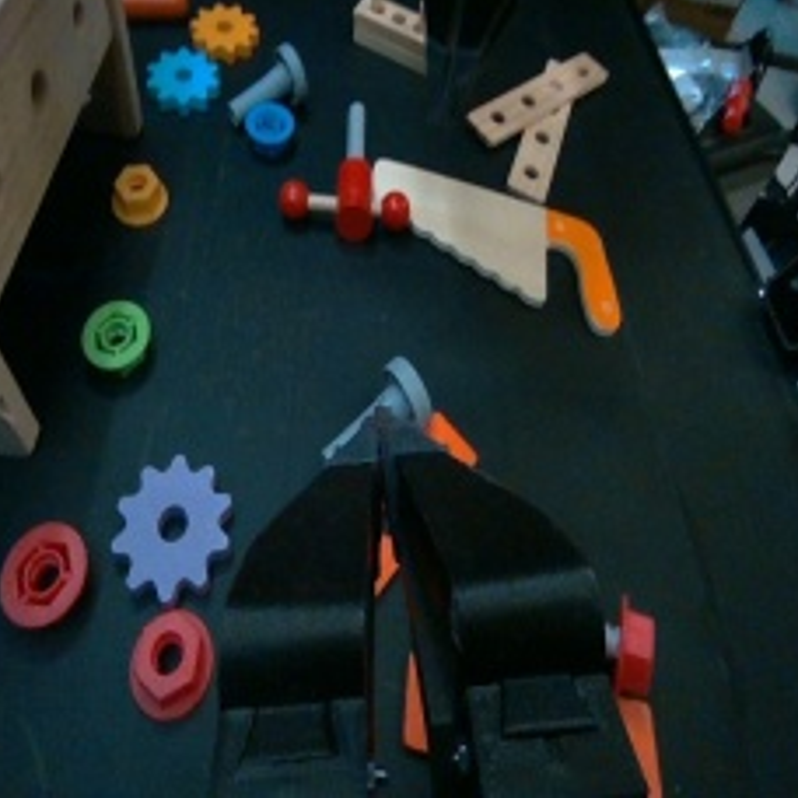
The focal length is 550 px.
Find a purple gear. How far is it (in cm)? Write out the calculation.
Position in the image: (173, 533)
Endpoints: (124, 530), (222, 530)
Span in the image = 222 - 124 = 98 px
Actual span: about 5.0 cm
Distance from the camera = focal length * actual span / span in the image = 550 * 5.0 / 98 = 28.1 cm
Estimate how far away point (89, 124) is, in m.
0.41
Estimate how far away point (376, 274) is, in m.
0.38
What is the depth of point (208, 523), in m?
0.28
